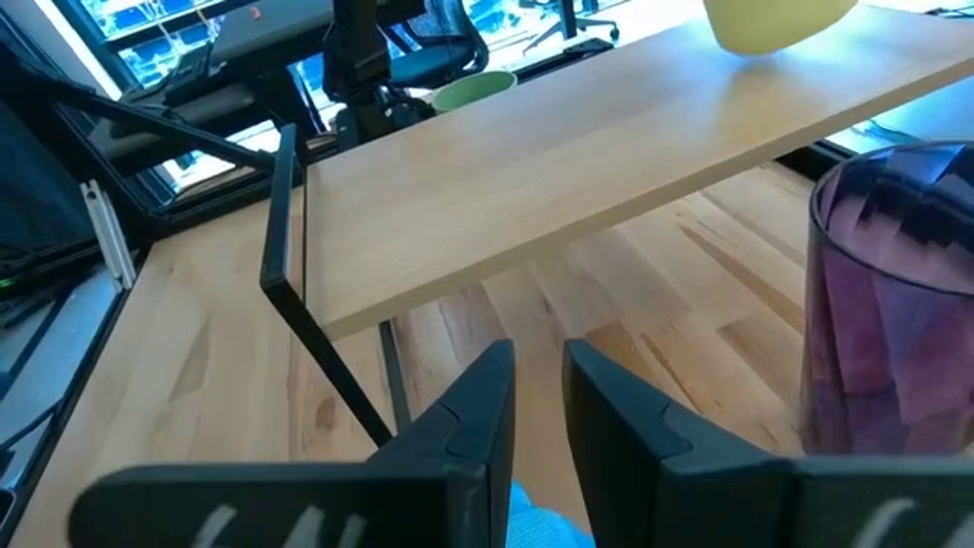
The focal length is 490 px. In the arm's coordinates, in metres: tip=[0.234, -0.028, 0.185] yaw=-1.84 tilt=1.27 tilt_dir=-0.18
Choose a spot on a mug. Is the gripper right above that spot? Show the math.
Mug: at (773, 23)
Where the gripper would land: below the picture
Gap right in the picture ≈ 0.140 m
Gap up in the picture ≈ 0.220 m
Picture right, in the arm's axes = (cos(yaw), sin(yaw)) = (cos(-1.84), sin(-1.84)) = (-0.266, -0.964)
Picture up, in the arm's axes = (-sin(yaw), cos(yaw)) = (0.964, -0.266)
Move = gap right × picture right + gap up × picture up = 0.140 × (-0.266, -0.964) + 0.220 × (0.964, -0.266) = (0.175, -0.193) m
Goal = tip + move = (0.234, -0.028) + (0.175, -0.193) = (0.409, -0.221) m
Distance to move = √(0.175² + (-0.193)²) = 0.261 m
Lined up (within 0.02 m)? 0.261 ≥ 0.02, so no
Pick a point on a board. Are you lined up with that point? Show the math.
Board: at (611, 145)
Where the gripper would land: below the picture
Gap right in the picture ≈ 0.043 m
Gap up in the picture ≈ 0.194 m
Picture right, in the arm's axes = (cos(yaw), sin(yaw)) = (cos(-1.84), sin(-1.84)) = (-0.266, -0.964)
Picture up, in the arm's axes = (-sin(yaw), cos(yaw)) = (0.964, -0.266)
Move = gap right × picture right + gap up × picture up = 0.043 × (-0.266, -0.964) + 0.194 × (0.964, -0.266) = (0.176, -0.093) m
Goal = tip + move = (0.234, -0.028) + (0.176, -0.093) = (0.410, -0.121) m
Distance to move = √(0.176² + (-0.093)²) = 0.199 m
Lined up (within 0.02 m)? 0.199 ≥ 0.02, so no
